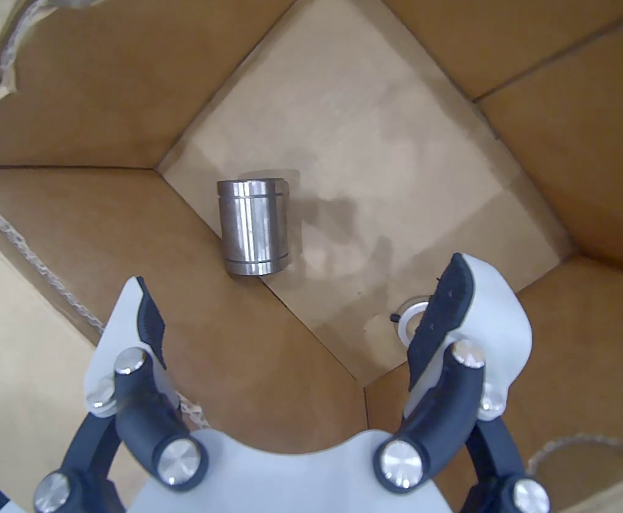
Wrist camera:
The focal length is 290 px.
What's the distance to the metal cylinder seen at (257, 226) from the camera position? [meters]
0.210 m
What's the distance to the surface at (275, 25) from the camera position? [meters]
0.215 m
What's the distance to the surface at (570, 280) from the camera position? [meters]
0.214 m
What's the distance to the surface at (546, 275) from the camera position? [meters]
0.237 m
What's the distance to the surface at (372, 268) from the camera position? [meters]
0.257 m
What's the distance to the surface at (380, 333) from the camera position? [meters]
0.272 m
